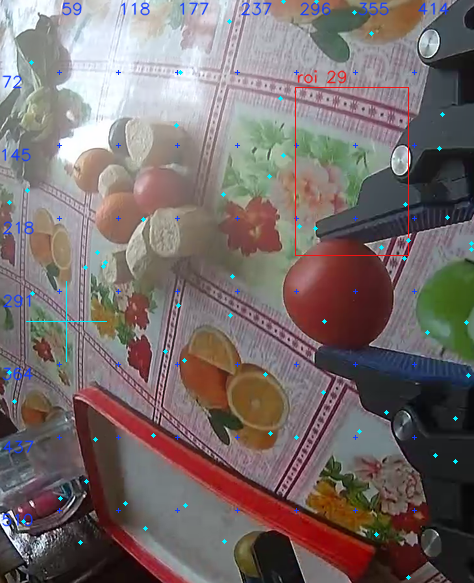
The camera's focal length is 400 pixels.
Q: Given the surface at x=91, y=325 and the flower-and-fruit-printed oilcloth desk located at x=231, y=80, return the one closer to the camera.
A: the flower-and-fruit-printed oilcloth desk located at x=231, y=80
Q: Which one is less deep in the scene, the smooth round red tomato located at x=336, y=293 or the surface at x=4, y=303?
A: the smooth round red tomato located at x=336, y=293
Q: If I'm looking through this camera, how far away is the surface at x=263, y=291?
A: roughly 22.0 cm
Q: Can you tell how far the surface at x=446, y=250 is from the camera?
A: roughly 15.2 cm
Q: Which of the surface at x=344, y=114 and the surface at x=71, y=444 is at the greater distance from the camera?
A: the surface at x=71, y=444
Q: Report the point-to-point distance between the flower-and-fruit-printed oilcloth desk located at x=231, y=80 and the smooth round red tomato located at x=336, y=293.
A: roughly 15.7 cm
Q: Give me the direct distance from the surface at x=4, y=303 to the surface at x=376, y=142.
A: roughly 46.9 cm
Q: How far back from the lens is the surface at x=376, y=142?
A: roughly 16.1 cm
